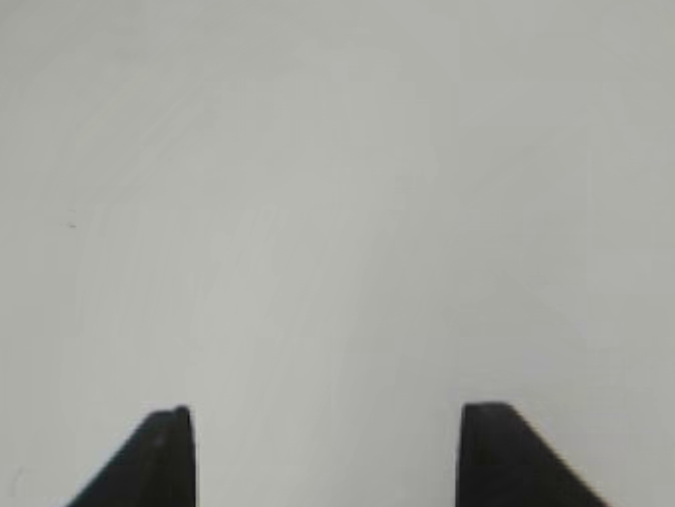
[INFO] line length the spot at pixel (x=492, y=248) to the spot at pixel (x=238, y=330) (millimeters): 110
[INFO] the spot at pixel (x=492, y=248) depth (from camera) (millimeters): 406
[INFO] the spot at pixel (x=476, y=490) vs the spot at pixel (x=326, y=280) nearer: spot at pixel (x=476, y=490)
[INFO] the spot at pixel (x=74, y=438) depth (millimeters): 357
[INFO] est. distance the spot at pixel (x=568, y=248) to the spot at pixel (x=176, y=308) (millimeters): 162
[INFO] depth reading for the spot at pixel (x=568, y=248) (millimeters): 406
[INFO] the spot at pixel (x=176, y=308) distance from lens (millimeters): 387
